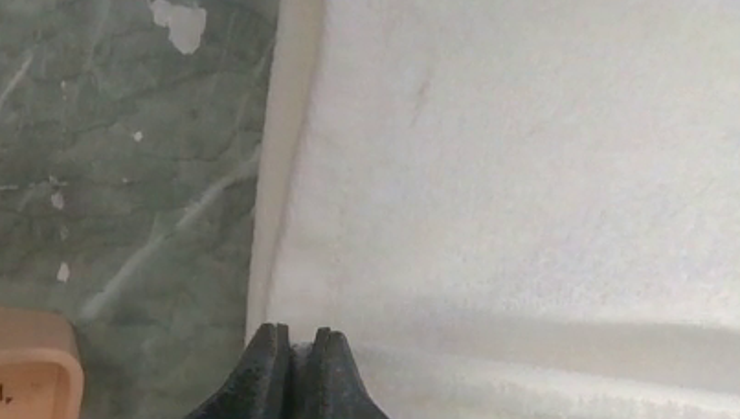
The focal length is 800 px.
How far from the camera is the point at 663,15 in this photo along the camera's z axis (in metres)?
0.222

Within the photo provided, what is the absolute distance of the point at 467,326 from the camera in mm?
198

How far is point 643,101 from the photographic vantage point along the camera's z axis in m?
0.220

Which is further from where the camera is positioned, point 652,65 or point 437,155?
point 652,65

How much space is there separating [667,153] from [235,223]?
12.1cm

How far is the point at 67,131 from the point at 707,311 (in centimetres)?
18.0

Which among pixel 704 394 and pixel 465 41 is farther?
pixel 704 394

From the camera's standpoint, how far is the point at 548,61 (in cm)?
20.7

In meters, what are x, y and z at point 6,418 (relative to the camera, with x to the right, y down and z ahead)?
(-0.079, 0.045, 0.166)

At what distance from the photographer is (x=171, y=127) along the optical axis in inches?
7.14

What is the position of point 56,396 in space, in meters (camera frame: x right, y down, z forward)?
(-0.069, 0.041, 0.169)

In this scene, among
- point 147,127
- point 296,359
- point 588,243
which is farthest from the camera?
point 588,243

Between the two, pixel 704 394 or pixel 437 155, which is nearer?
pixel 437 155

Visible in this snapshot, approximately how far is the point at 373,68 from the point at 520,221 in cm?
5.6

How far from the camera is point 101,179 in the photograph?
6.91 inches

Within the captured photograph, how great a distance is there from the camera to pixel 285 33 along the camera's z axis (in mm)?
189

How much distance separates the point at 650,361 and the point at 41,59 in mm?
175

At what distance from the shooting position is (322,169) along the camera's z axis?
7.02 inches

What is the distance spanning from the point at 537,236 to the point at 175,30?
103 millimetres

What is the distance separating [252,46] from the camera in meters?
0.188

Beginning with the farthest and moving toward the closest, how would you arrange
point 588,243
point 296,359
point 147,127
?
1. point 588,243
2. point 147,127
3. point 296,359

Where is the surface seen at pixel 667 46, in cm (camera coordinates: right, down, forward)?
(8.2, -4.4, 22.3)
